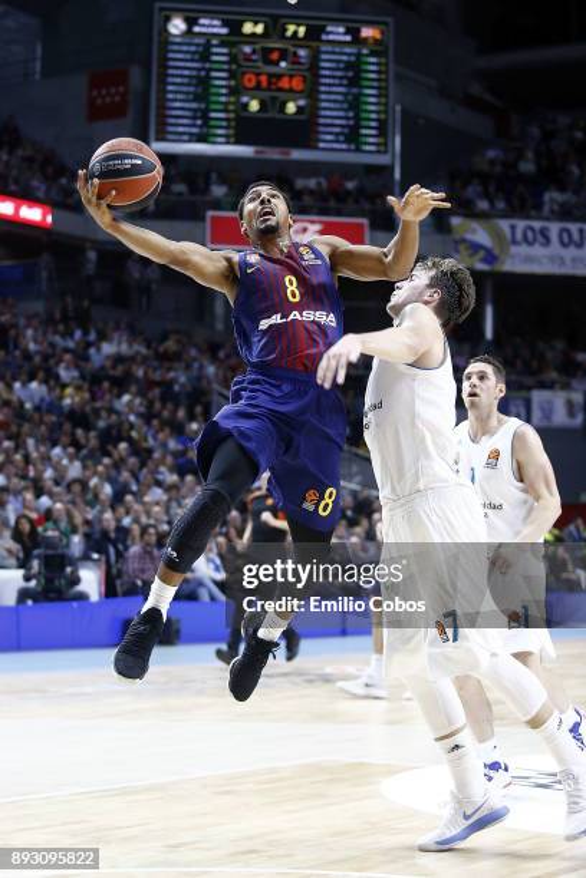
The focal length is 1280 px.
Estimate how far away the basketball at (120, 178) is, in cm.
512.5
